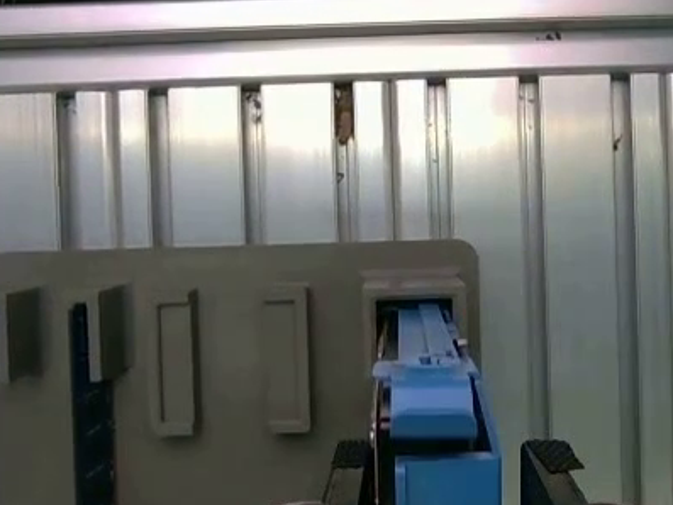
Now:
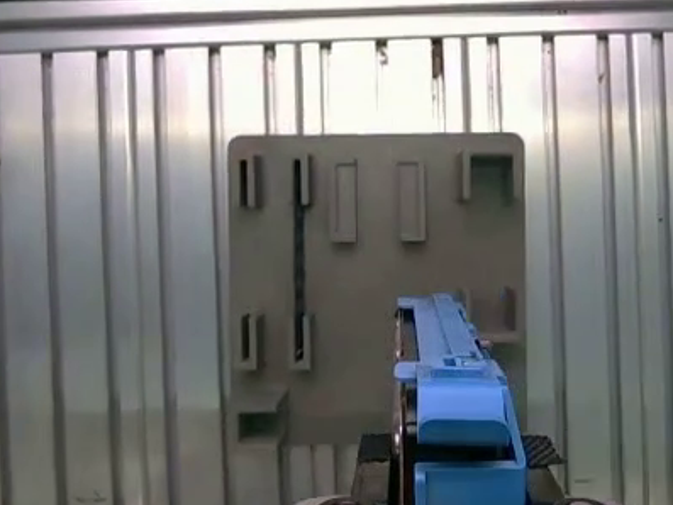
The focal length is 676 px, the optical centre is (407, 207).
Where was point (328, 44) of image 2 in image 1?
[162, 91]
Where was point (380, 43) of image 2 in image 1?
[249, 88]
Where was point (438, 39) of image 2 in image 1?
[346, 82]
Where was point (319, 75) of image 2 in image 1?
[149, 142]
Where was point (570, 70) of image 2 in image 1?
[567, 133]
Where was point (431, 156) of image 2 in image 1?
[324, 286]
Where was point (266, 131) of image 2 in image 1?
[61, 239]
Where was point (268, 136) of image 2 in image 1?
[57, 252]
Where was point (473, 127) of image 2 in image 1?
[404, 227]
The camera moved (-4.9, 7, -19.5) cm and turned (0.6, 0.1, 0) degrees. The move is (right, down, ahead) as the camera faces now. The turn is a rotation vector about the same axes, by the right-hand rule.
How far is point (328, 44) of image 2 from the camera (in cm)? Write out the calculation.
Match in image 1: (162, 91)
Lens distortion: small
Corrected for the turn = (162, 91) rotated by (-0.6, -0.1, 0) degrees = (161, 98)
Disparity in x = 161 - 328 = -167 px
Pixels from centre = 161 - 407 = -246 px
Depth = (focal length × move right - pixels from centre × move ahead) / disparity = (676 × (-4.9) - (-246) × (-19.5)) / (-167) = (-3312.4 - 4797) / (-167) = -8109.4 / (-167) = 48.6 cm
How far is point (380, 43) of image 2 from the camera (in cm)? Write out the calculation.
Match in image 1: (249, 88)
Lens distortion: small
Corrected for the turn = (249, 88) rotated by (-0.6, -0.1, 0) degrees = (248, 95)
Disparity in x = 248 - 380 = -132 px
Pixels from centre = 248 - 407 = -159 px
Depth = (focal length × move right - pixels from centre × move ahead) / disparity = (676 × (-4.9) - (-159) × (-19.5)) / (-132) = (-3312.4 - 3100.5) / (-132) = -6412.9 / (-132) = 48.6 cm
